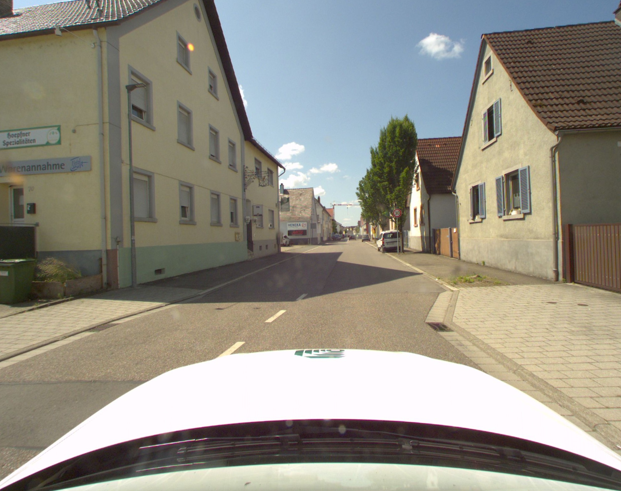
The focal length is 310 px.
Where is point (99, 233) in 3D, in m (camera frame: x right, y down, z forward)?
(-6.38, -0.38, 9.35)

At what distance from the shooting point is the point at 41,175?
379 inches

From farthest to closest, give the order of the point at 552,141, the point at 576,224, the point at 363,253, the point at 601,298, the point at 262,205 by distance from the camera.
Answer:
the point at 363,253
the point at 262,205
the point at 552,141
the point at 576,224
the point at 601,298

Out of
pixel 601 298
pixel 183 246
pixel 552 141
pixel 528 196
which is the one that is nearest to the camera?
pixel 601 298

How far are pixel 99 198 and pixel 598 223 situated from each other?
1423 centimetres

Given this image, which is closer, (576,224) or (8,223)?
(576,224)

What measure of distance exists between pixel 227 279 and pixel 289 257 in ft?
35.8

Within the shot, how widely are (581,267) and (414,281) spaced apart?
4190 mm

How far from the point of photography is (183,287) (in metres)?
10.2

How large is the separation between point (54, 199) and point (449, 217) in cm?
2093

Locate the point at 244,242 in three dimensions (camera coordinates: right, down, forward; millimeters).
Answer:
(-4216, -228, 19716)

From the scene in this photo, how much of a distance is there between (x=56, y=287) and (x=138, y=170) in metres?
4.35

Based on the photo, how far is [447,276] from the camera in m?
9.96

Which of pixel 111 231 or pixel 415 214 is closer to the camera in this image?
pixel 111 231

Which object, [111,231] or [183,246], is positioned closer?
[111,231]

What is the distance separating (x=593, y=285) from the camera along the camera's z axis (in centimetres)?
758

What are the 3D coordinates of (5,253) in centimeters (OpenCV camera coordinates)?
(-865, 21, 885)

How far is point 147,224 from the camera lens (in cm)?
1091

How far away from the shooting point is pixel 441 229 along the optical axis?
19403mm

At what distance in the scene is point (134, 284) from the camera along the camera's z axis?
984 centimetres

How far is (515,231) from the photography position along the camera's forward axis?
1058 cm

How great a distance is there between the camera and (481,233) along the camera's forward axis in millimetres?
13302

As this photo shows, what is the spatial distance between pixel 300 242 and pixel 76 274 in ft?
127
